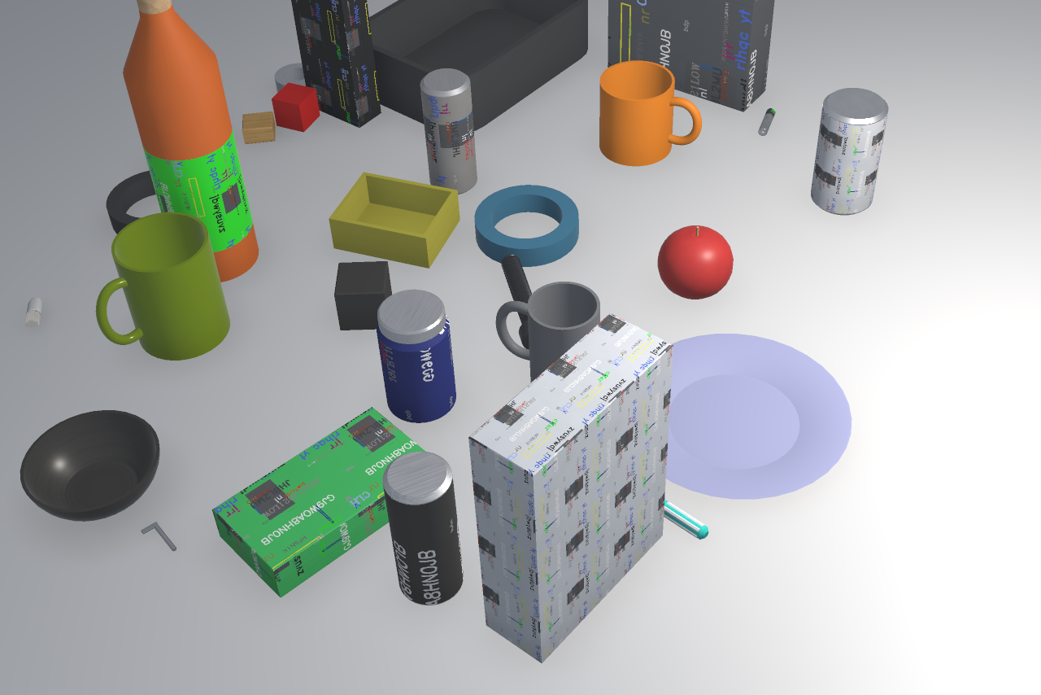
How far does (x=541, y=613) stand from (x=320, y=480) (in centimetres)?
24.8

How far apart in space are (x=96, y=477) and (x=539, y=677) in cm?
44.7

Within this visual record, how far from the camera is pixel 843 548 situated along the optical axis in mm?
1115

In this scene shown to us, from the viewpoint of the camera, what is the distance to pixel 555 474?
36.15 inches

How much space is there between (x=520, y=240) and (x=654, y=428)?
0.421m

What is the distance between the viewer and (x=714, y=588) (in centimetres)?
109.0

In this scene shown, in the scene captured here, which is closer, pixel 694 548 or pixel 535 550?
pixel 535 550

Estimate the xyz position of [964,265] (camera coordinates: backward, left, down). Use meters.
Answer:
(-1.371, -0.454, -0.083)

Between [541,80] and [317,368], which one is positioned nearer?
[317,368]

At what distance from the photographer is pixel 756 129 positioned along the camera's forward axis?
1.561 meters

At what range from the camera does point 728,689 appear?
3.351 ft

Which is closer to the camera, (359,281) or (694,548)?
(694,548)

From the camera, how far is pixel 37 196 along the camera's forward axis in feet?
4.979

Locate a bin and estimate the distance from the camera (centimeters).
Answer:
[472,44], 171.8 centimeters

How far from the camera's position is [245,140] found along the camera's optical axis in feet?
5.161

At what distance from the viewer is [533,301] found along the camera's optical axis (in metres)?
1.213

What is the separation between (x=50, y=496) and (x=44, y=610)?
0.377 feet

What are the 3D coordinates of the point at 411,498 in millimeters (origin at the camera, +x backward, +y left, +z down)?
(-998, 81, 112)
